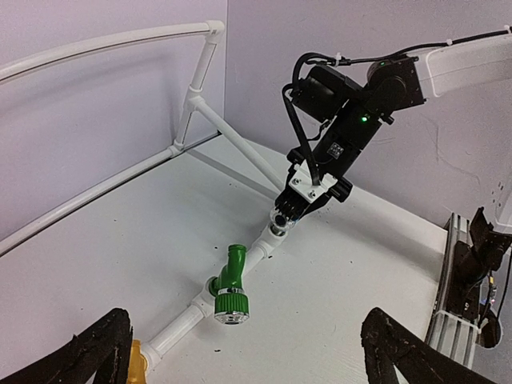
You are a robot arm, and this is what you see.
| sideways offset of the low white pipe at (154, 350) from fingertips | 123 millimeters to the left |
| the low white pipe at (154, 350) depth along approach from fingertips | 112 millimeters |
| the green faucet distance from fingertips | 191 millimeters |
| Wrist image vertical direction from the gripper axis for the low white pipe at (154, 350) | down |
